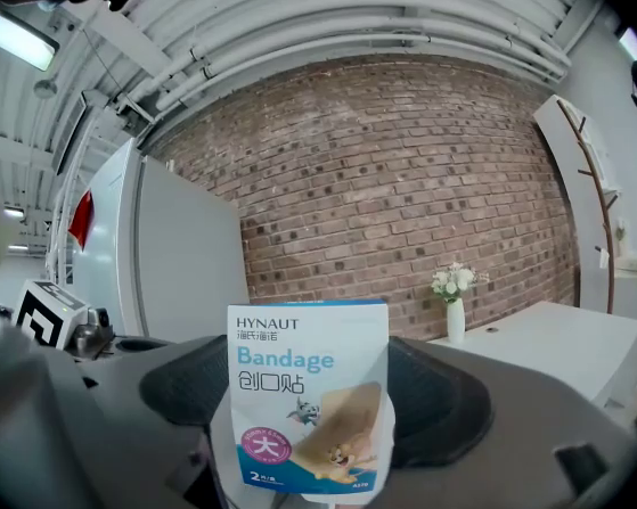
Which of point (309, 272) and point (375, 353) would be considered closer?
point (375, 353)

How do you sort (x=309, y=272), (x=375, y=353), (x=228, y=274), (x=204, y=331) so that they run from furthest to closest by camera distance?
(x=309, y=272), (x=228, y=274), (x=204, y=331), (x=375, y=353)

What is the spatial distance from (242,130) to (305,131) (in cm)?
44.2

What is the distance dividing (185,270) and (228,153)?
2.882 feet

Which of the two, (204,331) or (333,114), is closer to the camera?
(204,331)

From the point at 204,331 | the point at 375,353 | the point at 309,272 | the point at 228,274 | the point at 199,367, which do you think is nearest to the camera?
the point at 199,367

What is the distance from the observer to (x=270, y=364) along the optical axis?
0.231 feet

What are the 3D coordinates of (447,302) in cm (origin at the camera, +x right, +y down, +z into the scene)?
(53.4, 19.1, 62.7)

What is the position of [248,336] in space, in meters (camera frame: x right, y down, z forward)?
(-0.032, 0.039, 0.074)

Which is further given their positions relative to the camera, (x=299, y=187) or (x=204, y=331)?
(x=299, y=187)

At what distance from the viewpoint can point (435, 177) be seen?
2.449 feet

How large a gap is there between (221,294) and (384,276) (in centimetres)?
67.0

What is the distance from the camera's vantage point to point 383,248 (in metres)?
0.758

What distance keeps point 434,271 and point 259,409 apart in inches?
33.75

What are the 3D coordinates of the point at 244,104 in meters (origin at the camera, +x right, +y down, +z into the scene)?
(-0.502, -1.085, 0.959)

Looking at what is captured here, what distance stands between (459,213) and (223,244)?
1076 millimetres

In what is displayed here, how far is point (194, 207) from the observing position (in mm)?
489

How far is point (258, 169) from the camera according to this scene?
88.1cm

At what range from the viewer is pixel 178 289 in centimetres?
37.6

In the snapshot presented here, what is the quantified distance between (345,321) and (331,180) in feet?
2.737

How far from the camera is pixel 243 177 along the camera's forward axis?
0.892 m

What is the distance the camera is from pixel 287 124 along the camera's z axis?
34.63 inches

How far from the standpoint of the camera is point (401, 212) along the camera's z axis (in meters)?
0.758
